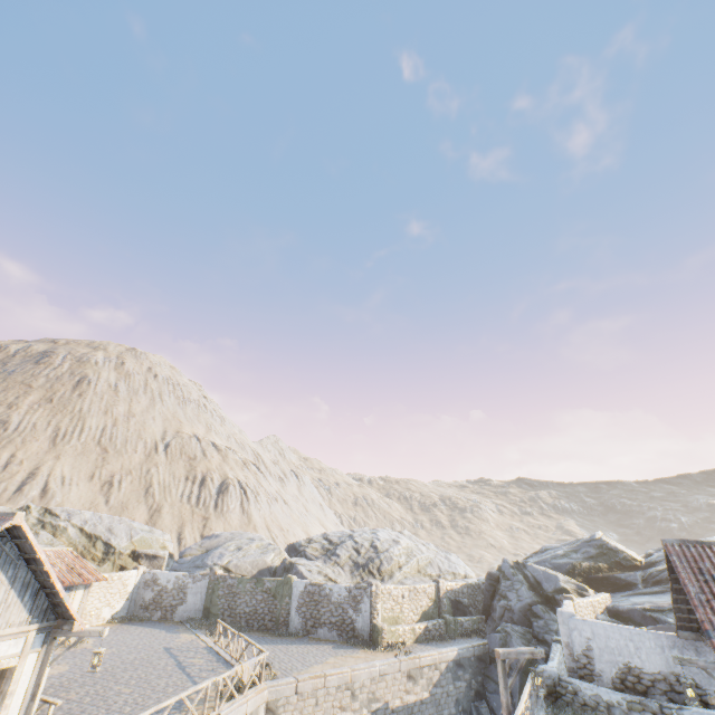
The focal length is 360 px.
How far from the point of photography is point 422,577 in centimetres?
3130

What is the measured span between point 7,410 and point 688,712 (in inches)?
3081

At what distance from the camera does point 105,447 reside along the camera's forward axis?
57250 millimetres

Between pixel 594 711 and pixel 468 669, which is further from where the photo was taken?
pixel 468 669

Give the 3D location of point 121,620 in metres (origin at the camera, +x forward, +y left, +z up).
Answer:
(24.52, 16.20, -18.04)

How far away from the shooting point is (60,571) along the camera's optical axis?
19.7 metres

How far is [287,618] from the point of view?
2350cm

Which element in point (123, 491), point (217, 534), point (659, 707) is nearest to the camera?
point (659, 707)

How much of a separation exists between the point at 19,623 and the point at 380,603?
18.4 meters

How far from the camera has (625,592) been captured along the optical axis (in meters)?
24.8

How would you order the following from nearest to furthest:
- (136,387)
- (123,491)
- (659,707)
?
(659,707) < (123,491) < (136,387)

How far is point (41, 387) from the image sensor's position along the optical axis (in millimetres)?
63938

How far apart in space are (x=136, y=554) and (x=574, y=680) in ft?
98.6

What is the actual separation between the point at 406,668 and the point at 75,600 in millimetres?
18501

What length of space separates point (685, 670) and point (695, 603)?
18.5ft

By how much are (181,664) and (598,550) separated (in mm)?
29544

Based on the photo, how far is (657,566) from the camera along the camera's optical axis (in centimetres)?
2528

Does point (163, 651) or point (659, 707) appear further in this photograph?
point (163, 651)

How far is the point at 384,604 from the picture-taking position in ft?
75.3

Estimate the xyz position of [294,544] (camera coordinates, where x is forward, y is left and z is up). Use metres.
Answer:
(33.97, 6.00, -17.78)

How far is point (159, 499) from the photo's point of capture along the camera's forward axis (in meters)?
51.3

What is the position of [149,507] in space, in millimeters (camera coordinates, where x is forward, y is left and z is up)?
(49375, 28776, -20753)

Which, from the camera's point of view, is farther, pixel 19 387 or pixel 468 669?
pixel 19 387
